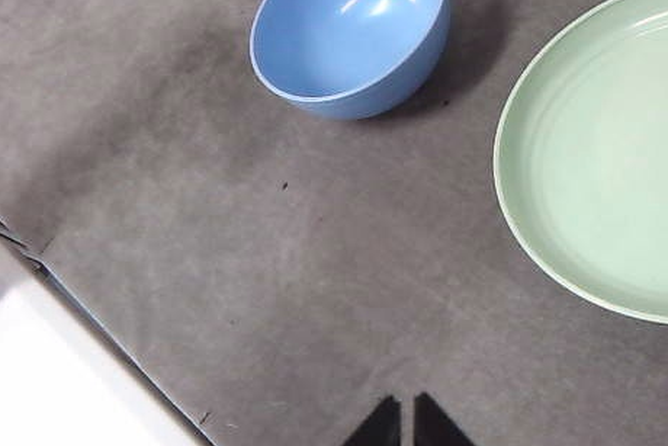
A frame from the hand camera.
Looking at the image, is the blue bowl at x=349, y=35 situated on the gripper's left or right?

left

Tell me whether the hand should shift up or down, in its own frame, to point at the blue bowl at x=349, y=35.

up

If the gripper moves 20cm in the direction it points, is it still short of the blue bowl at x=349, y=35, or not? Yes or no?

yes

